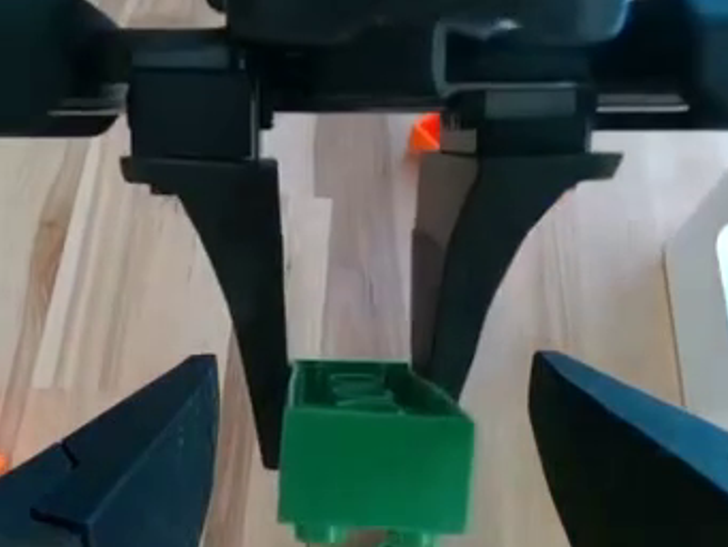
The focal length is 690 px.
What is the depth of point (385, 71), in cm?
13.5
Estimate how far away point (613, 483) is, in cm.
8.0
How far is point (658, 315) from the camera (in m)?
0.35
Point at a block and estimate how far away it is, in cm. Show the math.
Location: (372, 443)
Edge pixels: (280, 449), (472, 458)
Size in pixels = sqrt((472 - 280)^2 + (458 - 449)^2) = 192 px
Real size ≈ 3.3 cm
Depth = focal length * real size / size in pixels = 690 * 3.3 / 192 = 11.9 cm
